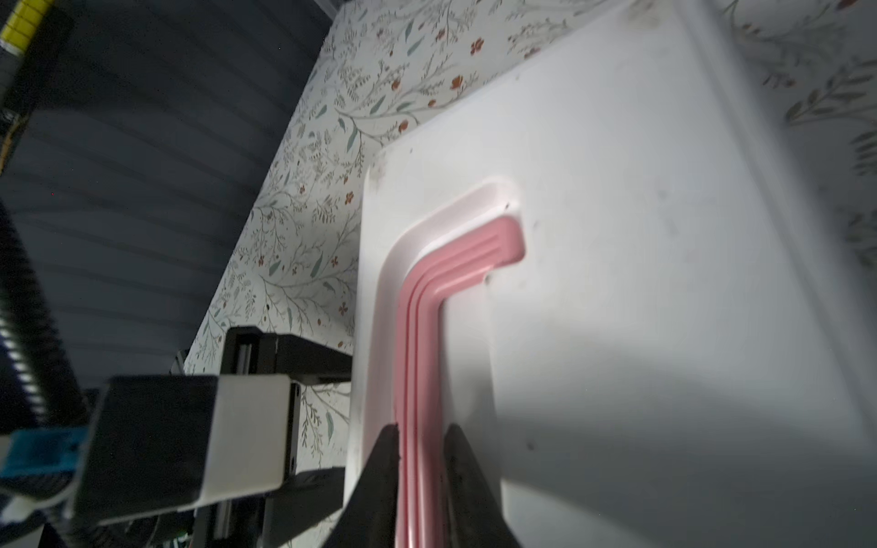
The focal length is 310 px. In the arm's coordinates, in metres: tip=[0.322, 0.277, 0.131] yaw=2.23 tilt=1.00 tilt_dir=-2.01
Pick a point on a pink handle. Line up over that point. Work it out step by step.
Pink handle: pixel (423, 332)
Spot straight below the gripper: (430, 440)
Gap right in the image ≈ -0.003 m
Gap up in the image ≈ 0.034 m
Image right, in the arm's axes = (cos(yaw), sin(yaw)) = (cos(2.23), sin(2.23)) = (-0.612, 0.790)
Image up, in the arm's axes = (-sin(yaw), cos(yaw)) = (-0.790, -0.612)
Move = gap right * image right + gap up * image up = -0.003 * (-0.612, 0.790) + 0.034 * (-0.790, -0.612) = (-0.025, -0.023) m
New position = tip + move = (0.322, 0.277) + (-0.025, -0.023) = (0.297, 0.254) m
Distance to move = sqrt((-0.025)^2 + (-0.023)^2) = 0.034 m
Lined up to begin with (within 0.02 m)? 0.034 >= 0.02, so no
